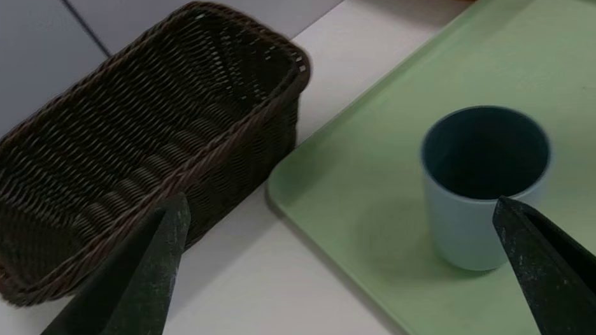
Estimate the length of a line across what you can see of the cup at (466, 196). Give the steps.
Actual span ≈ 10.6 cm
Edge pixels: (440, 253), (507, 108)
Span in the image = sqrt((507 - 440)^2 + (253 - 108)^2) = 160 px
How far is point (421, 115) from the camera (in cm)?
39.7
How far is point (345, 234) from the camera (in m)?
0.35
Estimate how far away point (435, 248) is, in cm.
32.1
